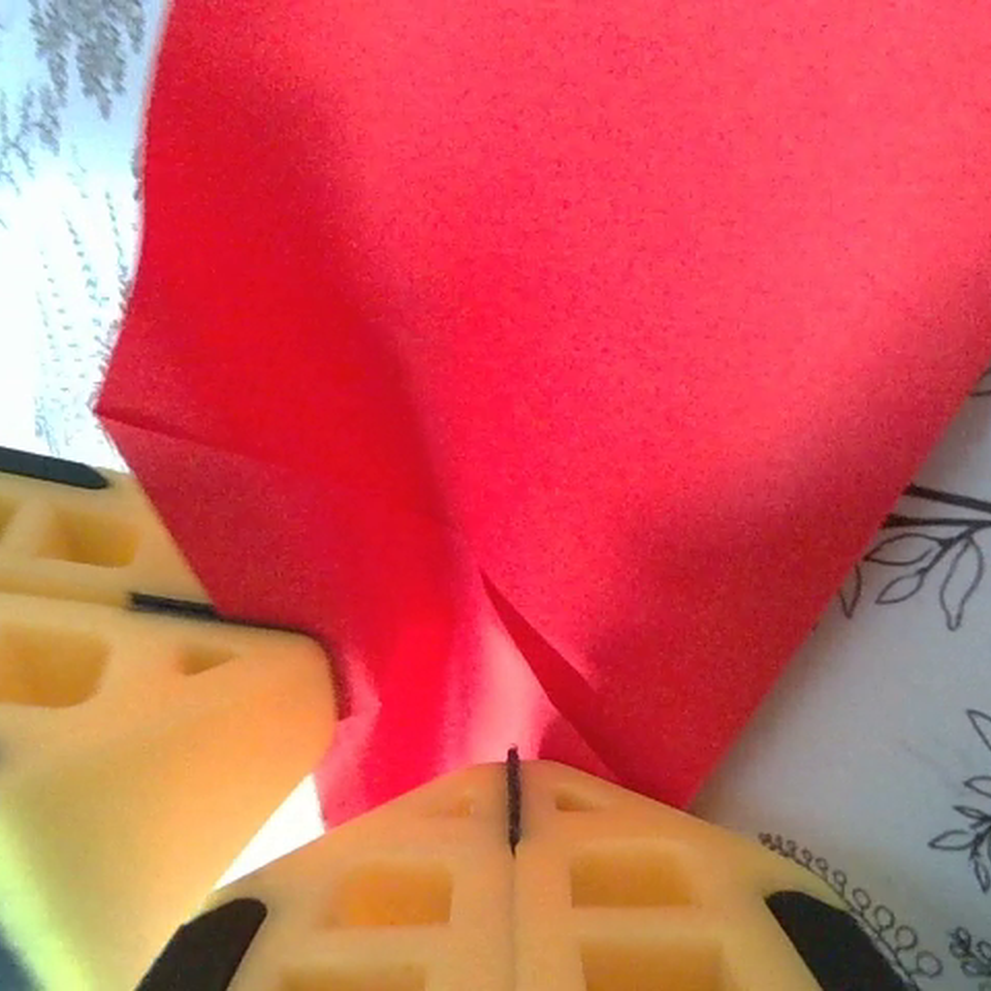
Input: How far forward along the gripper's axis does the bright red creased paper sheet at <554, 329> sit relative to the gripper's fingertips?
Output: Roughly 0.010 meters.
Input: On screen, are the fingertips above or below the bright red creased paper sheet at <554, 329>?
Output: Below.
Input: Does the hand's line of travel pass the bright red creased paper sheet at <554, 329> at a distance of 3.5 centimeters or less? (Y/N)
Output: N.
